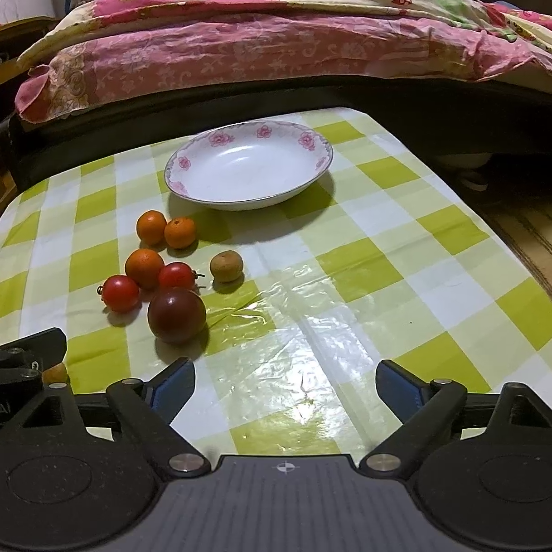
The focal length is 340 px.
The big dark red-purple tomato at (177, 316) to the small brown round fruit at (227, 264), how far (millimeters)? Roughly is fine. 63
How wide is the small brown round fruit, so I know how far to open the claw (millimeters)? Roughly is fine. 27
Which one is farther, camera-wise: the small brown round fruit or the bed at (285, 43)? bed
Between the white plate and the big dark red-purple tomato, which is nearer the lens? big dark red-purple tomato
